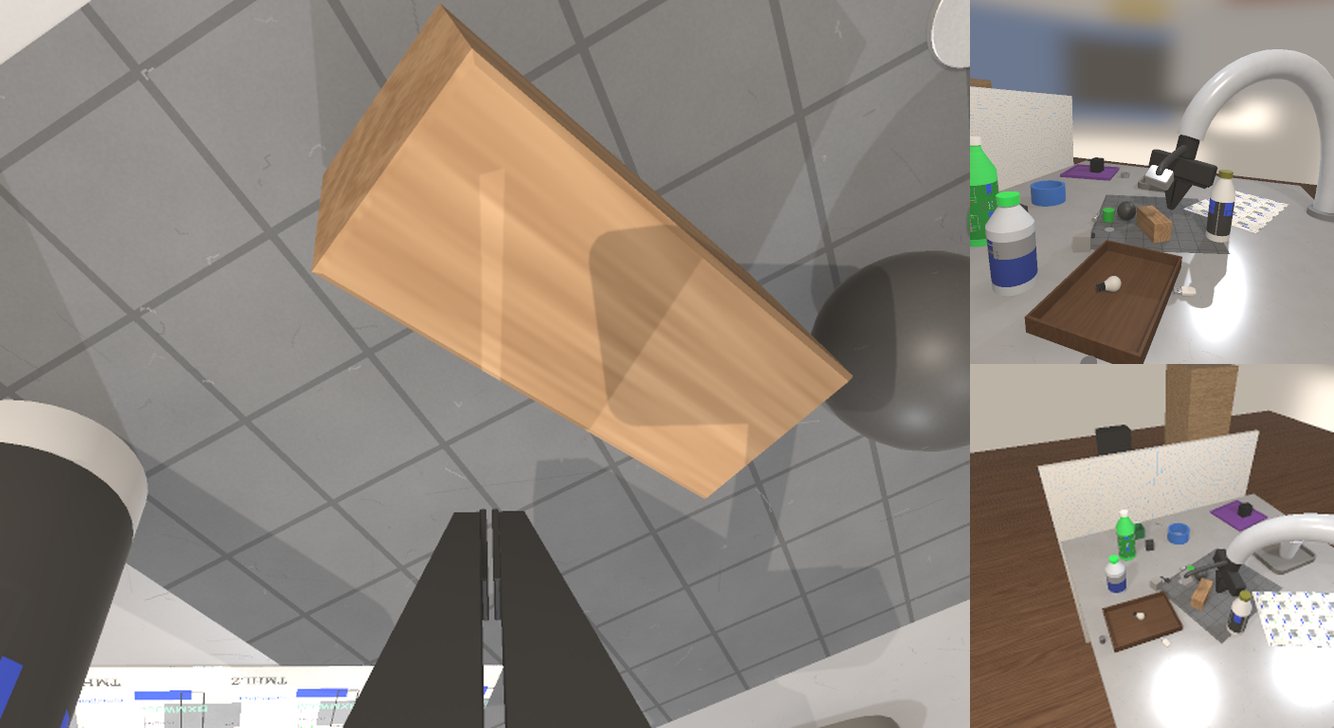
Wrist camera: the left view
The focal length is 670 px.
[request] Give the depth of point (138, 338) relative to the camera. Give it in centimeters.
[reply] 15.6
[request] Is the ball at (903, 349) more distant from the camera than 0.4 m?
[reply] No.
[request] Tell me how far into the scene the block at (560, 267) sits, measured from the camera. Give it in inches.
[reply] 4.3
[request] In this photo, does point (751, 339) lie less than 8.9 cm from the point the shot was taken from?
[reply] No.
